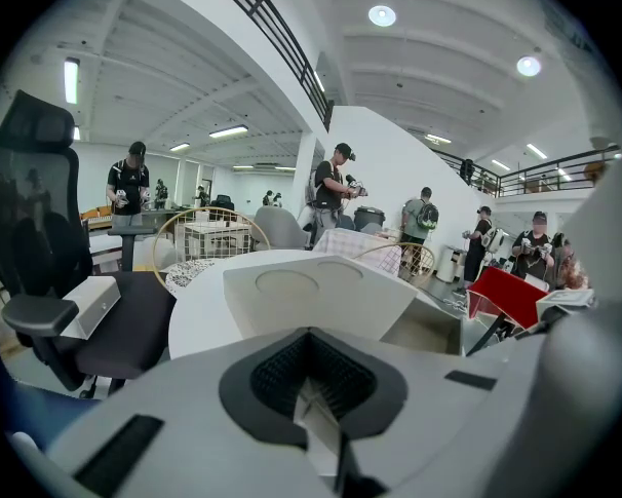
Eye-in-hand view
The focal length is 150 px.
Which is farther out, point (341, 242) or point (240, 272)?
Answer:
point (341, 242)
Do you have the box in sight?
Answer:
yep
